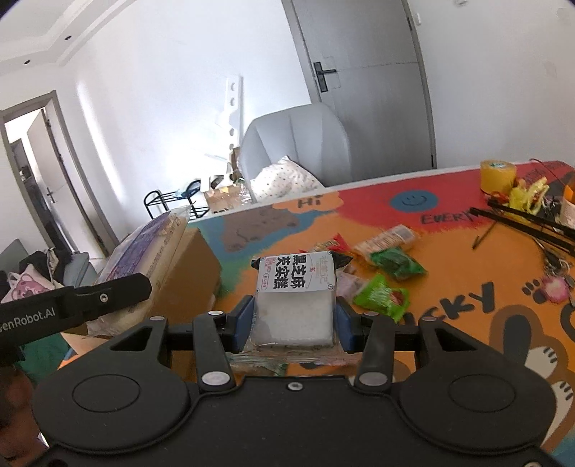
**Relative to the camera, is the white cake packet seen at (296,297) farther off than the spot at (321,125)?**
No

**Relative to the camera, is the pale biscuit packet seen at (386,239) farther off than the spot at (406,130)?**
No

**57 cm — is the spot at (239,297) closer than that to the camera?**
Yes

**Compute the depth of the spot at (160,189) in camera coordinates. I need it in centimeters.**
Approx. 237.1 cm

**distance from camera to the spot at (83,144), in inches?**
Approx. 82.1 in

